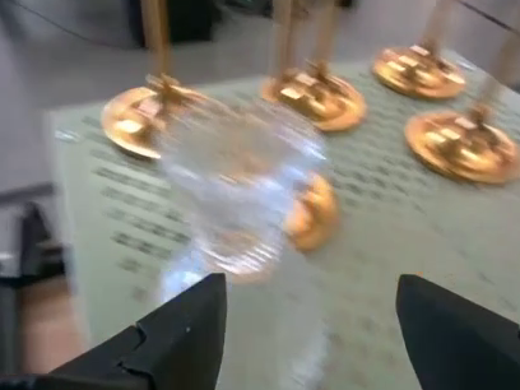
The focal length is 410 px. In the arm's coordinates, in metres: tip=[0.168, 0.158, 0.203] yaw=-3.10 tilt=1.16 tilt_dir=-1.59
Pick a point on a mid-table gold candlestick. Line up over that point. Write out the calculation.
Mid-table gold candlestick: at (135, 112)
Spot straight below the gripper: (284, 385)
Error right in the image ≈ -0.085 m
Error up in the image ≈ 0.144 m
Image right, in the arm's axes = (cos(yaw), sin(yaw)) = (cos(-3.10), sin(-3.10)) = (-0.999, -0.042)
Image up, in the arm's axes = (-sin(yaw), cos(yaw)) = (0.042, -0.999)
Move = error right × image right + error up × image up = -0.085 × (-0.999, -0.042) + 0.144 × (0.042, -0.999) = (0.091, -0.140) m
New position = tip + move = (0.168, 0.158) + (0.091, -0.140) = (0.259, 0.018) m
Length of the move = √(0.091² + (-0.140)²) = 0.167 m
Lined up before the move (within 0.02 m)? 0.167 ≥ 0.02, so no
